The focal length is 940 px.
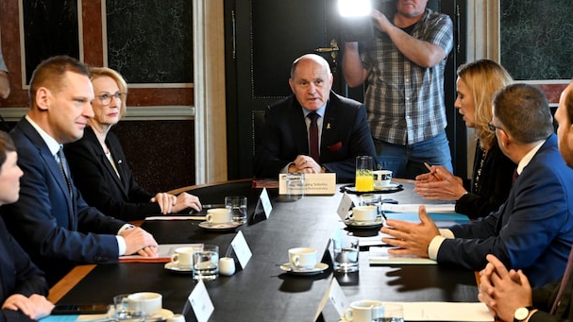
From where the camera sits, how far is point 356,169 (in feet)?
15.4

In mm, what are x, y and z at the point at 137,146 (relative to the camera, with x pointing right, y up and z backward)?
(-1127, 107, -7123)

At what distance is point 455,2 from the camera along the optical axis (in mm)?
6667

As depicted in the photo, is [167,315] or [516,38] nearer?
[167,315]

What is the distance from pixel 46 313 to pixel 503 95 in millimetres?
1589

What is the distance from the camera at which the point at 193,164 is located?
7.11 metres

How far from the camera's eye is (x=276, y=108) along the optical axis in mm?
5280

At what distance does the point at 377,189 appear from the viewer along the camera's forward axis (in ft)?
14.9

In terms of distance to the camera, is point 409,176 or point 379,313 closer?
point 379,313

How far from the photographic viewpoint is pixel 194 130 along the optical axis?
7056mm

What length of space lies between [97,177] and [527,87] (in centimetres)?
195

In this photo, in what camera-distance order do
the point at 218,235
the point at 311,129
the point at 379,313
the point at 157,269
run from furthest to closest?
the point at 311,129 → the point at 218,235 → the point at 157,269 → the point at 379,313

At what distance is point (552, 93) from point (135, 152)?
3087mm

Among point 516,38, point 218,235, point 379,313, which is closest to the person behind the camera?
point 379,313

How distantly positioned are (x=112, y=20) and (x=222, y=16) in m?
0.81

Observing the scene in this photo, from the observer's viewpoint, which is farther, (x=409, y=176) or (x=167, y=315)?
(x=409, y=176)

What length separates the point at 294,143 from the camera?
5190 mm

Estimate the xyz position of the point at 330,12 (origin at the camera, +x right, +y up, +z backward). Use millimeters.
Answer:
(319, 1066, -6788)

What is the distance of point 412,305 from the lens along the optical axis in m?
2.31

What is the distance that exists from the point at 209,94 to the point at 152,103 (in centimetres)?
43

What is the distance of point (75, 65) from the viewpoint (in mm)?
3478

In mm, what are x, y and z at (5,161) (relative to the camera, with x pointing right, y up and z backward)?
(-731, -3, -2452)

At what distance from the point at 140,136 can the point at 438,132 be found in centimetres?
232
